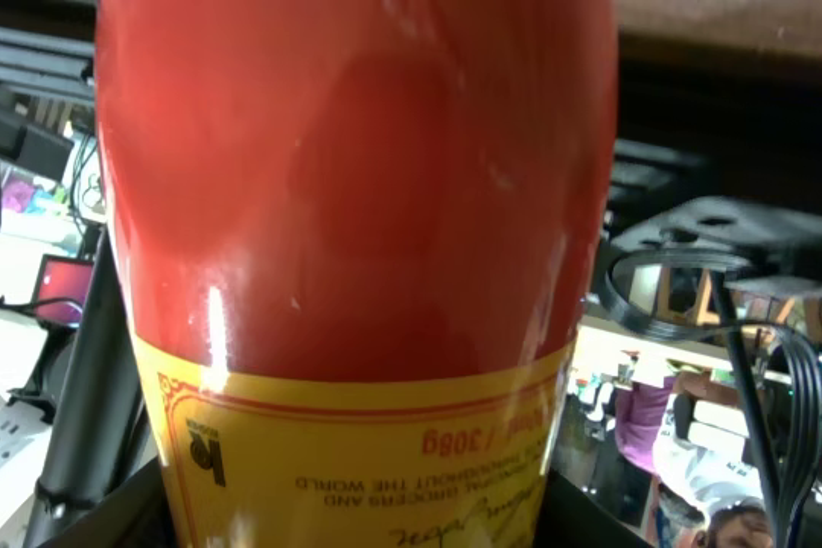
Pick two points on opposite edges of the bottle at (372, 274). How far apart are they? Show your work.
Actual size ≈ 6.7 cm
Edges: (119, 274), (589, 274)
Size in the image = 589 − 119 = 470 px
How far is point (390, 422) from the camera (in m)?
0.060
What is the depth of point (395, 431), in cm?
6.1
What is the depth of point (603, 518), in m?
0.061
